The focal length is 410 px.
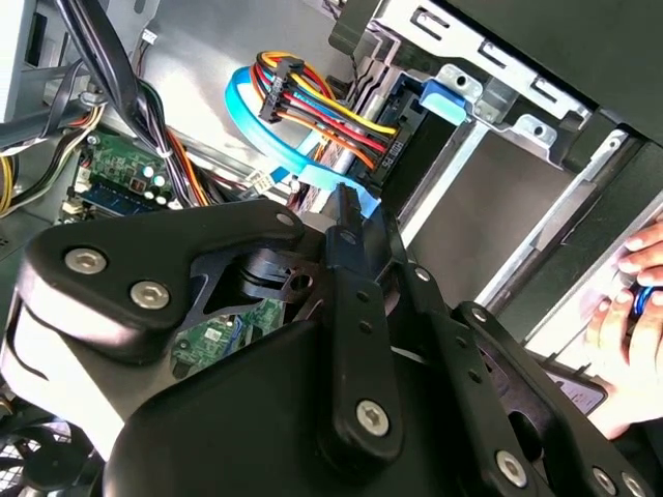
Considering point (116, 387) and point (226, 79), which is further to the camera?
point (226, 79)

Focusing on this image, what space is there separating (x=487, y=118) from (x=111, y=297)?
142mm

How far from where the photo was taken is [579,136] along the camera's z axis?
14.4cm

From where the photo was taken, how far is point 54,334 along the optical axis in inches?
2.59

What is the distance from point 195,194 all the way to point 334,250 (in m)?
0.169

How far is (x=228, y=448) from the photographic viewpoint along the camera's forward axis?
0.058 m

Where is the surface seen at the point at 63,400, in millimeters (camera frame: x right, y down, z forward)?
(-46, 26, 70)

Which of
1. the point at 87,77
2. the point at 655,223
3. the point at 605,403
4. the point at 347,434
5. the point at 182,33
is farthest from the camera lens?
the point at 605,403

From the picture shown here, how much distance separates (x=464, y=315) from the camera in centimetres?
11.6

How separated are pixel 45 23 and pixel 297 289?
27.3 centimetres

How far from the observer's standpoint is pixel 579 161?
146mm

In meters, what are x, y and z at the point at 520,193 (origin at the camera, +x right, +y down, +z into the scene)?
(0.098, -0.027, 0.210)

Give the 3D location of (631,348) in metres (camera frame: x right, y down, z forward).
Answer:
(0.264, 0.090, 0.355)

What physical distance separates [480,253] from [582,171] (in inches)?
3.29

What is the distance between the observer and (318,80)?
187 millimetres

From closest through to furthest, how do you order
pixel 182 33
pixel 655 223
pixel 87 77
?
pixel 87 77 < pixel 182 33 < pixel 655 223

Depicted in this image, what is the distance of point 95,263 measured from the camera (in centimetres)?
6.9

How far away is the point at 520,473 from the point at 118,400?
0.064 metres

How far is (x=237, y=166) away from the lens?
12.45 inches

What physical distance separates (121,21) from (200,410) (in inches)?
9.21

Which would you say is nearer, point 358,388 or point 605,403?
point 358,388

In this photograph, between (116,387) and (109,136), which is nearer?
(116,387)

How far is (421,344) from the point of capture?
0.097 m
